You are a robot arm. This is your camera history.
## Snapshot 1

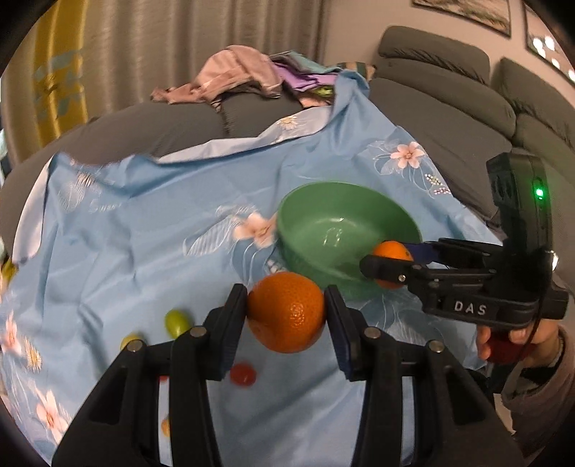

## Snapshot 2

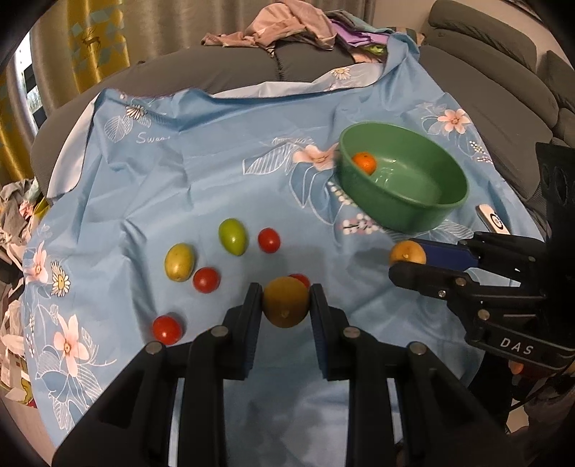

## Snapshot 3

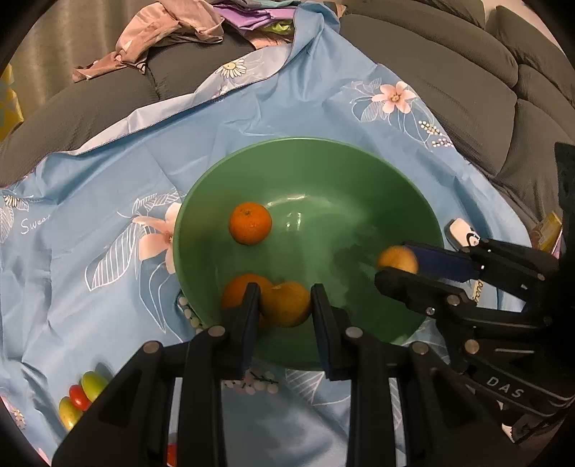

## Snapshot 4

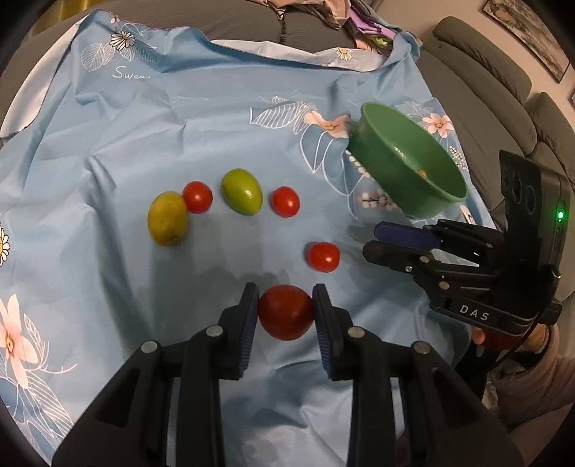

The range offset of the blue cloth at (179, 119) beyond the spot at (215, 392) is 0.151 meters.
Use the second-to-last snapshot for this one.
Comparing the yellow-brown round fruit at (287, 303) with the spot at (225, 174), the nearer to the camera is the yellow-brown round fruit at (287, 303).
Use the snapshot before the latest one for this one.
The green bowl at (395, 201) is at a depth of 0.197 meters.
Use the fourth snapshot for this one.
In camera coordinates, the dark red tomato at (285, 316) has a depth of 0.106 meters.
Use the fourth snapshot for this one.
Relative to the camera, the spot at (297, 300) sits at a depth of 0.110 meters.
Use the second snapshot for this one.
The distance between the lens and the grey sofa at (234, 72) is 0.447 meters.
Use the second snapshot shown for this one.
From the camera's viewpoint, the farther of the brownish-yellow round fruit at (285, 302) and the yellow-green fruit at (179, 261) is the yellow-green fruit.
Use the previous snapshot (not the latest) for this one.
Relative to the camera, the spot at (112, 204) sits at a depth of 0.248 meters.
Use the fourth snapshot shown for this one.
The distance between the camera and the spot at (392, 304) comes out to 0.167 meters.
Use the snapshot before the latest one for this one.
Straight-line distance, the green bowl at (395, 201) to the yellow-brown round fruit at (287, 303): 0.156 meters.
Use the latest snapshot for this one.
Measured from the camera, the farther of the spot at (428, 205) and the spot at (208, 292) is the spot at (428, 205).
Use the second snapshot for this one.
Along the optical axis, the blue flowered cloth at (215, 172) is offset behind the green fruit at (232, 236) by 0.061 meters.
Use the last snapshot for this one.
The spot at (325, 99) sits 0.387 meters from the camera.
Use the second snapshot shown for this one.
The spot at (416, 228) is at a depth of 0.251 meters.
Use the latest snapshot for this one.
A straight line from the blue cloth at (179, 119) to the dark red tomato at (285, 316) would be 0.231 meters long.
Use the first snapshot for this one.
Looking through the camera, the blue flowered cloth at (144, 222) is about 0.363 meters away.
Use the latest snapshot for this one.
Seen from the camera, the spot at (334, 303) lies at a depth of 0.181 meters.
